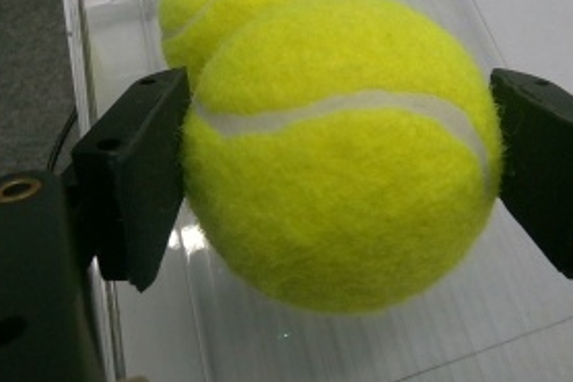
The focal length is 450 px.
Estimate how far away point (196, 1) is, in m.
0.145
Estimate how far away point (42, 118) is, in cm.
91.3
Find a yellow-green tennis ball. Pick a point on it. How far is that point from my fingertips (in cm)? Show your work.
Where the fingertips would meet: at (328, 118), depth: about 10.8 cm
Yellow-green tennis ball: at (343, 133), depth: about 7.8 cm
Forward = object depth - fingertip depth = 7.8 - 10.8 = -3.0 cm
Right of the fingertips: about 0.1 cm
Down from the fingertips: about 0.4 cm
Distance = sqrt(forward^2 + right^2 + down^2) = sqrt((-3.0)^2 + 0.1^2 + 0.4^2) = 3.0 cm
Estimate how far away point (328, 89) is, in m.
0.079
